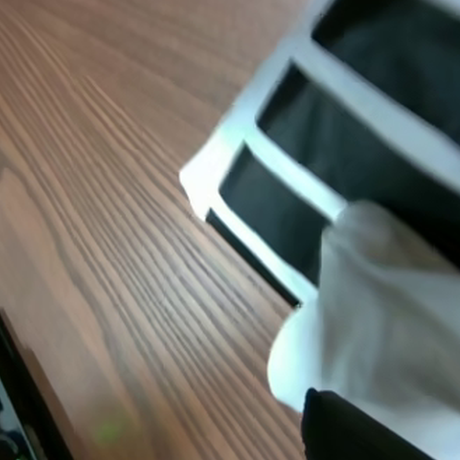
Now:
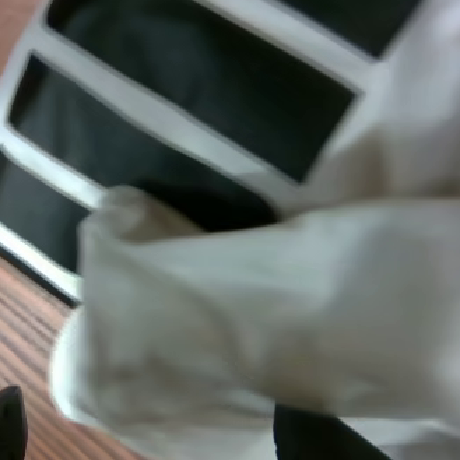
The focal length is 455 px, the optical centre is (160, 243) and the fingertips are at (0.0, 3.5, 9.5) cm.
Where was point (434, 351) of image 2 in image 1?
out of view
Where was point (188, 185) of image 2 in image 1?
[437, 212]
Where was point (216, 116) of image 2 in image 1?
out of view
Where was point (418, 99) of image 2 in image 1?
out of view
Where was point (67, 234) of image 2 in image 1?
[298, 235]
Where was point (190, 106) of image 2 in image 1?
[459, 138]
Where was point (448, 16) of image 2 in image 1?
out of view
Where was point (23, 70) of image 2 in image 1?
[280, 77]
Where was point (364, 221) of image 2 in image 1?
out of view
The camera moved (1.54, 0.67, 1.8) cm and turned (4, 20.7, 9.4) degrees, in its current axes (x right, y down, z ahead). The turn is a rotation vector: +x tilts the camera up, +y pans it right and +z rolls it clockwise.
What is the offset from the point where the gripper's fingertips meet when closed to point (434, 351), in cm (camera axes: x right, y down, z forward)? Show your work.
In image 1: out of view, so can't triangulate
Depth ≈ 7.8 cm
Right of the camera = (x − centre x) × depth / focal length = (434 − 160) × 7.8 / 455 = 4.7 cm
Down from the camera = (y − centre y) × depth / focal length = (351 − 243) × 7.8 / 455 = 1.9 cm
Offset = (right, down, depth) − fingertips = (4.7, 1.9, 7.8) − (0.0, 3.5, 9.5) = (4.7, -1.6, -1.7) cm
Would closing now pinch that exact spot? no
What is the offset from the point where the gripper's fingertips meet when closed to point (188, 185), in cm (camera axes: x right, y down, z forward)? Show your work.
In image 1: (437, 212)
Lens distortion: small
With the camera's turn undone = (437, 212) rotated by (-4, -20.7, -9.4) degrees = (240, 220)
Disparity in x = 240 − 188 = 52 px
Pixels from centre = 240 − 160 = 80 px
Depth = (focal length × move right − pixels from centre × move ahead) / disparity = (455 × 1.54 − 80 × 1.8) / 52 = (700.7 − 144) / 52 = 556.7 / 52 = 10.7 cm
Right of the camera = (x − centre x) × depth / focal length = (188 − 160) × 10.7 / 455 = 0.7 cm
Down from the camera = (y − centre y) × depth / focal length = (185 − 243) × 10.7 / 455 = -1.4 cm
Offset = (right, down, depth) − fingertips = (0.7, -1.4, 10.7) − (0.0, 3.5, 9.5) = (0.7, -4.9, 1.2) cm
Would closing now pinch that exact spot? no
